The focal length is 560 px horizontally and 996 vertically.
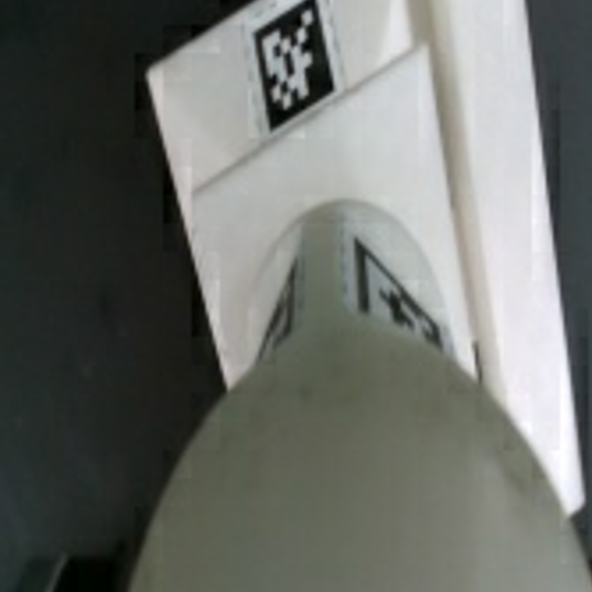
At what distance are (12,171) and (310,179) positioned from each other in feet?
0.37

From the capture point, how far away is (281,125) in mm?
167

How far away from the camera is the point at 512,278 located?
0.542 feet

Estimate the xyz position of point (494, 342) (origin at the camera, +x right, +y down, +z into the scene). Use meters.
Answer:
(0.061, 0.008, 0.170)

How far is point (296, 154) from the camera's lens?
126mm

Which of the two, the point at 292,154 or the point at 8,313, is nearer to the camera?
the point at 292,154

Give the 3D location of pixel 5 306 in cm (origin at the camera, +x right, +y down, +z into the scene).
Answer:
(-9.9, 0.2, 19.4)

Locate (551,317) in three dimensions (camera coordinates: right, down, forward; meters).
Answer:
(0.077, 0.004, 0.168)

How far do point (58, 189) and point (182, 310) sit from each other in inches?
1.80

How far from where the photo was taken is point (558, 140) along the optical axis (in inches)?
7.44

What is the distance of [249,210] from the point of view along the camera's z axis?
12.8 cm

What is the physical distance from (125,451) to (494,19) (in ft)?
0.49

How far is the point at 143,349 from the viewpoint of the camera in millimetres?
199

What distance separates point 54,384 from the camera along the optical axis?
20.0cm

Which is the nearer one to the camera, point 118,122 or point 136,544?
point 118,122

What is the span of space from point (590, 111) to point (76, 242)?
17.5 cm

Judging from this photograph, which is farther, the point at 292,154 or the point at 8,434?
the point at 8,434

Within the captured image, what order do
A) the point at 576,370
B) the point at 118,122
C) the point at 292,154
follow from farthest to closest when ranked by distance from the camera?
the point at 576,370, the point at 118,122, the point at 292,154

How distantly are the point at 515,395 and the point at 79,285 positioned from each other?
145 mm

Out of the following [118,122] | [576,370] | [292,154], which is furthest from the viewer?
[576,370]

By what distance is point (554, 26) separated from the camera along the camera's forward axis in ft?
0.60

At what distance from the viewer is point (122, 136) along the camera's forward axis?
18.5cm

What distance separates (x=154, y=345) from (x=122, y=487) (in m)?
0.04
